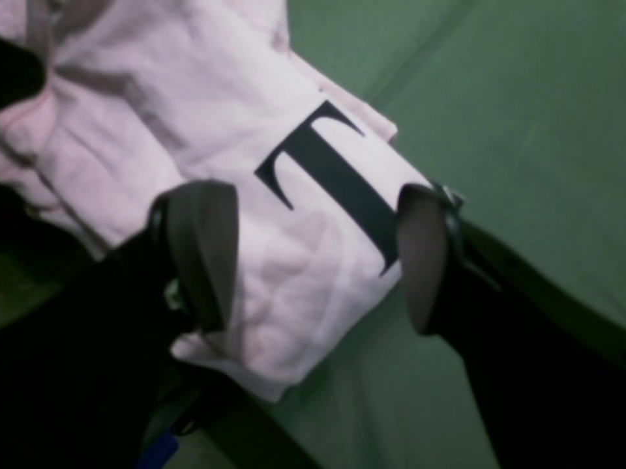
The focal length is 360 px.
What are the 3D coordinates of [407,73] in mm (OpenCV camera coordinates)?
(56, -96, 212)

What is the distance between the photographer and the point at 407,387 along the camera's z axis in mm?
207

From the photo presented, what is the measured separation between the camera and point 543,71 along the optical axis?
208mm

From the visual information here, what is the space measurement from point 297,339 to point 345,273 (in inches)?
1.43

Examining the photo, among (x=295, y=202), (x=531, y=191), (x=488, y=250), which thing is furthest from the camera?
(x=531, y=191)

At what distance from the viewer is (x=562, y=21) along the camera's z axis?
20.9 centimetres

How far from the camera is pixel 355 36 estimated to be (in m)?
0.21

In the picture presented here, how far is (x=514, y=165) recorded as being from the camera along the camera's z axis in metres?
0.21

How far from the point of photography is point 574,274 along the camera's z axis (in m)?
0.20

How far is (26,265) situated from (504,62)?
4.336ft

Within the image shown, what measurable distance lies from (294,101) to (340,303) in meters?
0.10

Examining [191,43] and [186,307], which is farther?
[191,43]

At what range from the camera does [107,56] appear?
0.18 m

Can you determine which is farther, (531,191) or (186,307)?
(531,191)

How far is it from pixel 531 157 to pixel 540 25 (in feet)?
0.26

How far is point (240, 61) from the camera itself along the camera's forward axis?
0.563ft

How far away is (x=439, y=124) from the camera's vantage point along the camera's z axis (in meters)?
0.21

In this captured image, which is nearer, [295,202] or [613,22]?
[295,202]

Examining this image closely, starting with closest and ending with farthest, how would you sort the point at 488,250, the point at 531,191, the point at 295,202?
the point at 488,250
the point at 295,202
the point at 531,191

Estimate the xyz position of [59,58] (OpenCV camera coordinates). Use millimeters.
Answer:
(-135, -94, 191)

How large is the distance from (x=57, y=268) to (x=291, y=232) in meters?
1.19

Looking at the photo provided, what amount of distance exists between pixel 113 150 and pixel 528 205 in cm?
22.9

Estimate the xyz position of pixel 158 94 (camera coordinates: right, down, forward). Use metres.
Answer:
(-0.076, -0.069, 0.177)
